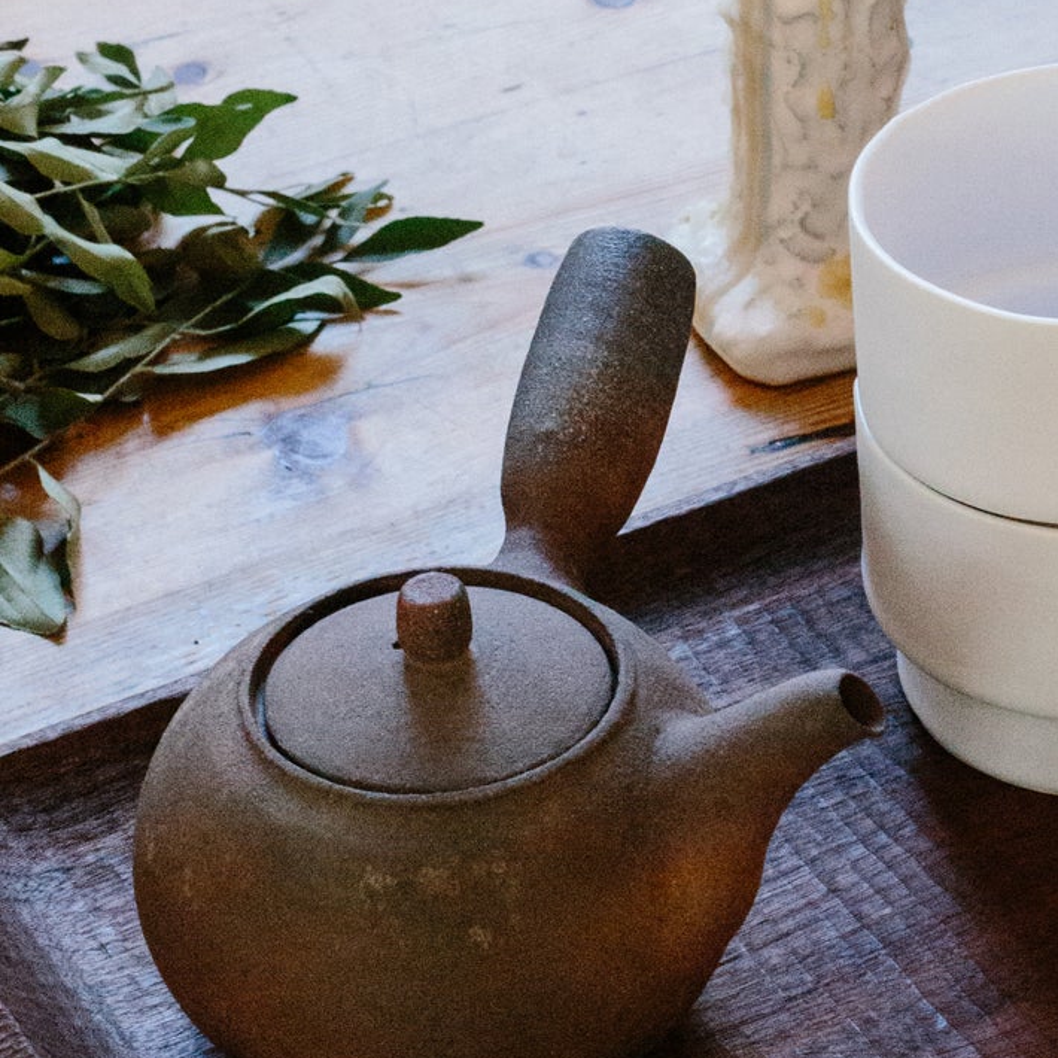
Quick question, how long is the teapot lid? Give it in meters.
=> approx. 0.060 m
